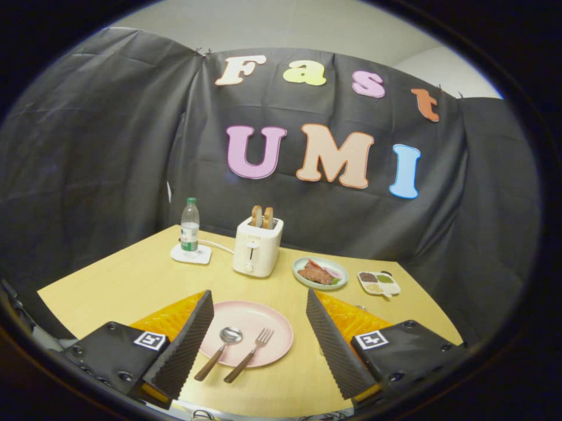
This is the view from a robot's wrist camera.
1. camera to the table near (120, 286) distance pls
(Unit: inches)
approx. 12.9 inches
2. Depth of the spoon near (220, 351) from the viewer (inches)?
approx. 9.2 inches
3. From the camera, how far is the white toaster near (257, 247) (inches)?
approx. 20.1 inches
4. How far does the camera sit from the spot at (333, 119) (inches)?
approx. 33.6 inches
